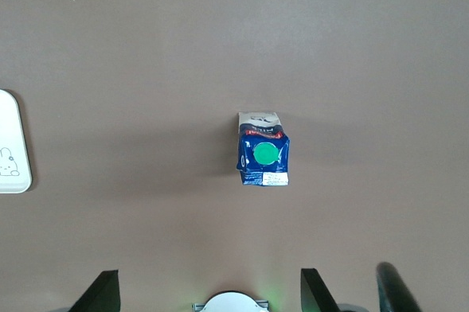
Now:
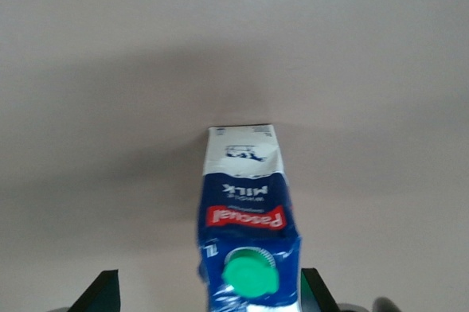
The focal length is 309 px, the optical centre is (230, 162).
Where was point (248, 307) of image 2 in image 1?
[263, 174]
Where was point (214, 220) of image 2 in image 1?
[249, 133]
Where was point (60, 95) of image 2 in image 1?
[154, 87]
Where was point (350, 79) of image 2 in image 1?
[321, 88]
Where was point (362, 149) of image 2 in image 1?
[330, 131]
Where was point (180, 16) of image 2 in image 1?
[228, 47]
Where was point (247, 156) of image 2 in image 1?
[262, 120]
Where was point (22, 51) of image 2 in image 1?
[138, 61]
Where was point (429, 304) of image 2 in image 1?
[382, 253]
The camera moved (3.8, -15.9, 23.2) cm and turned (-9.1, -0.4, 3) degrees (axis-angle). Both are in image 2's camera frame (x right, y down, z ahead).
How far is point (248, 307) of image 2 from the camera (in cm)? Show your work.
Match in image 1: (263, 174)
Lens distortion: small
Without the rotation = (263, 174) rotated by (9.1, 0.4, -3) degrees = (265, 123)
Disparity in y = 123 - 307 = -184 px
Pixels from centre = 123 - 162 = -39 px
Depth = (focal length * move down - pixels from centre * move ahead) / disparity = (309 * (-15.9) - (-39) * 23.2) / (-184) = (-4913.1 - (-904.8)) / (-184) = -4008.3 / (-184) = 21.8 cm
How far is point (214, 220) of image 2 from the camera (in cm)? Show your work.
Match in image 1: (249, 133)
Lens distortion: small
Without the rotation = (249, 133) rotated by (9.1, 0.4, -3) degrees = (249, 81)
Disparity in y = 81 - 220 = -139 px
Pixels from centre = 81 - 162 = -81 px
Depth = (focal length * move down - pixels from centre * move ahead) / disparity = (309 * (-15.9) - (-81) * 23.2) / (-139) = (-4913.1 - (-1879.2)) / (-139) = -3033.9 / (-139) = 21.8 cm
